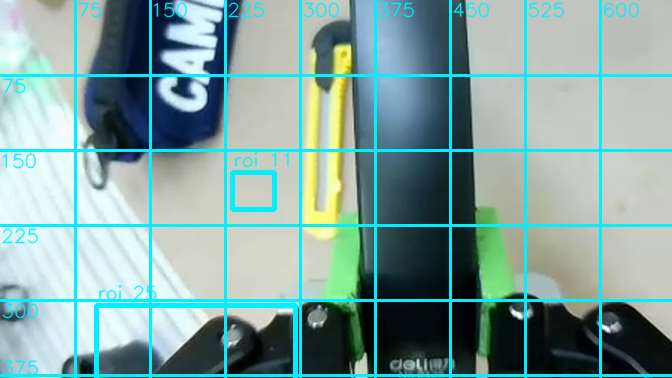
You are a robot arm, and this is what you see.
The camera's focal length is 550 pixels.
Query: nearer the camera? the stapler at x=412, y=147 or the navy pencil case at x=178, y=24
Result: stapler
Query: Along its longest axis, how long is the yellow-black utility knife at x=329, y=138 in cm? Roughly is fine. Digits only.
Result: 15
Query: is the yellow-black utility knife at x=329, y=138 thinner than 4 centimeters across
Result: yes
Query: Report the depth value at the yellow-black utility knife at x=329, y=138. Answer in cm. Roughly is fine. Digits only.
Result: 37
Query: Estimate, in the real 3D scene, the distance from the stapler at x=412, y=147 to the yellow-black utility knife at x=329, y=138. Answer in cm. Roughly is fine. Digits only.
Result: 25
